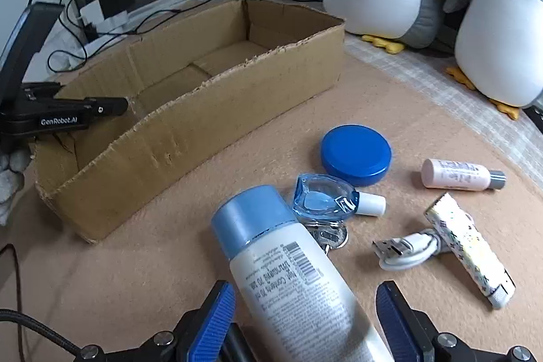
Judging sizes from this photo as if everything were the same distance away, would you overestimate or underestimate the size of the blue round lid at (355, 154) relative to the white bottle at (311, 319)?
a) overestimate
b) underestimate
b) underestimate
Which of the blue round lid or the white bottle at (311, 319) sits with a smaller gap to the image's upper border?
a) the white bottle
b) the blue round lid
b) the blue round lid
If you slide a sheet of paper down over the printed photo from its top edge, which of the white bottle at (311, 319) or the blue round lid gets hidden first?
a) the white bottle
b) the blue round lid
b) the blue round lid
